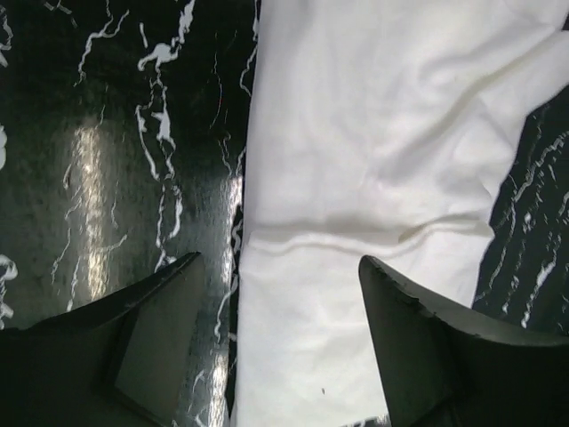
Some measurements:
Centering the tool tip on the white cloth at (373, 160) calls for a sideways translation of 6.2 centimetres right.
Along the tool axis, the white cloth at (373, 160) sits beyond the tool tip by 10.2 centimetres.
